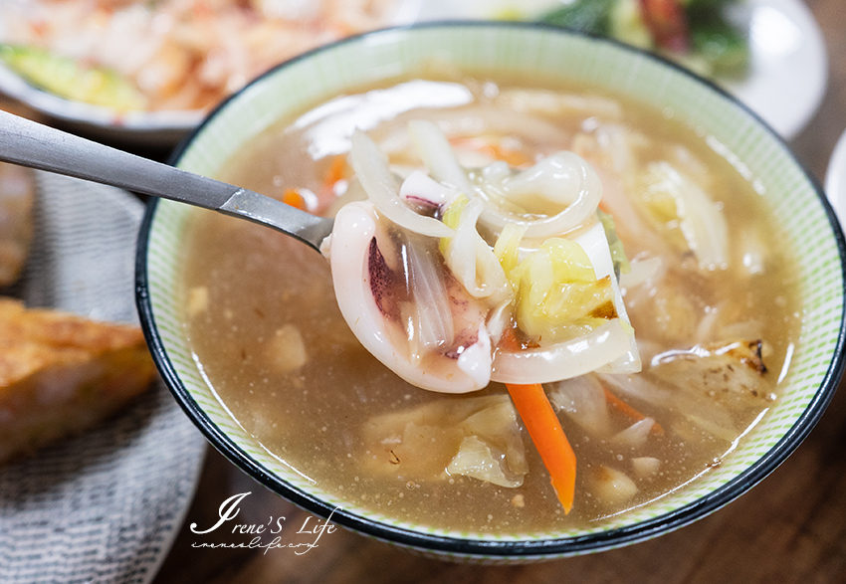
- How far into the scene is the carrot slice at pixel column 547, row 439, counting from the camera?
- The photo places the carrot slice at pixel column 547, row 439 at a depth of 20.1 centimeters.
